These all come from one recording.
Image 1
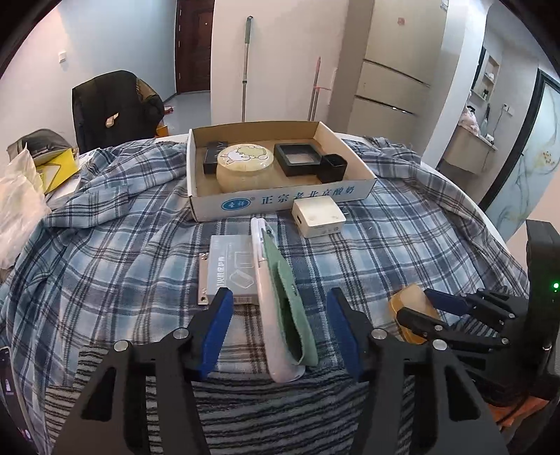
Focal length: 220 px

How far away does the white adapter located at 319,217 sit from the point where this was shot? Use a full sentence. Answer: The camera is separated from the white adapter located at 319,217 by 0.228 meters.
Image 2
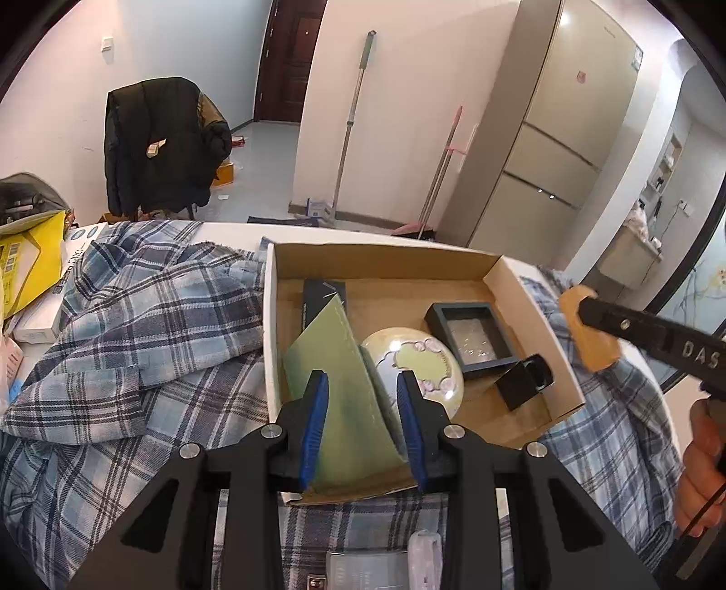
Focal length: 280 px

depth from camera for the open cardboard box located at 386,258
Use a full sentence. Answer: The camera sees the open cardboard box located at 386,258 at a depth of 0.246 meters.
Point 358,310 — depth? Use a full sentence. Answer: From the viewpoint of this photo, point 358,310 is 0.231 meters away.
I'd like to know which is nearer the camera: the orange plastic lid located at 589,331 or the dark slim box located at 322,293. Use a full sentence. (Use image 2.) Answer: Between the dark slim box located at 322,293 and the orange plastic lid located at 589,331, the nearer to the camera turns out to be the orange plastic lid.
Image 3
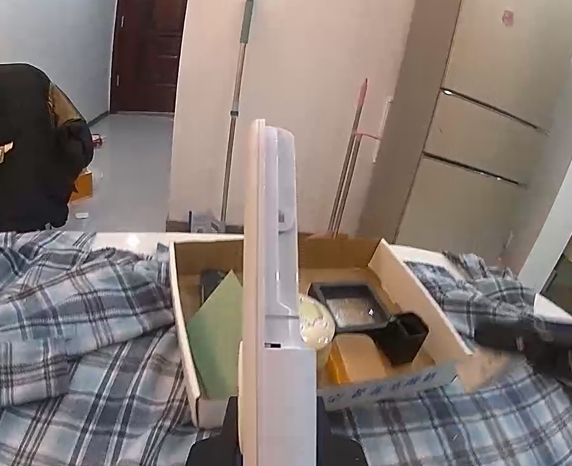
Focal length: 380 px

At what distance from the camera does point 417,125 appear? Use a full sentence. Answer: Seen from the camera, point 417,125 lies at a depth of 1.339 meters.
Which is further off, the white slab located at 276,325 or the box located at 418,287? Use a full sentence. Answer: Between the white slab located at 276,325 and the box located at 418,287, the greater distance from the camera belongs to the box.
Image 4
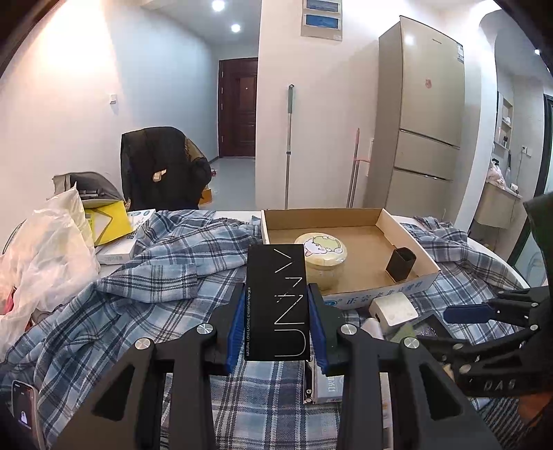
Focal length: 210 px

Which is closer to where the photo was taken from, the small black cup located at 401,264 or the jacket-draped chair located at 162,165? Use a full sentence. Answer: Comparing how far the small black cup located at 401,264 and the jacket-draped chair located at 162,165 are from the camera, the nearer is the small black cup.
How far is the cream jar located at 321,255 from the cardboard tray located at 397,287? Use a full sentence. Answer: Going straight from the cream jar located at 321,255 to the cardboard tray located at 397,287 covers 0.105 meters.
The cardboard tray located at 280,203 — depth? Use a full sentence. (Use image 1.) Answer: Along the camera's viewing axis, the cardboard tray located at 280,203 is 0.243 meters out.
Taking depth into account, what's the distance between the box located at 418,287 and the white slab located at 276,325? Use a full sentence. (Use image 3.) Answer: The direct distance between the box located at 418,287 and the white slab located at 276,325 works out to 0.324 meters.
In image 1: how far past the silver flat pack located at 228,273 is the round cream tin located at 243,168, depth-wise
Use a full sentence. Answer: The camera's distance to the round cream tin located at 243,168 is greater than its distance to the silver flat pack located at 228,273 by 0.054 meters.
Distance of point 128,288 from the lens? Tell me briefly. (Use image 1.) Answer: The camera is separated from point 128,288 by 0.161 meters.
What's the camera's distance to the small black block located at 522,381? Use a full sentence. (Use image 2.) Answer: Measured from the camera, the small black block located at 522,381 is 0.187 meters away.
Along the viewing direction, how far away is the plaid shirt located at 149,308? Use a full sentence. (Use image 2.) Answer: The camera is separated from the plaid shirt located at 149,308 by 0.165 meters.
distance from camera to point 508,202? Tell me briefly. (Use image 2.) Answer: From the lens, point 508,202 is about 1.066 meters away.
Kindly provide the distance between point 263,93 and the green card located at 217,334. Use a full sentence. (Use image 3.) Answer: From point 263,93 to the green card located at 217,334 it is 1.484 meters.
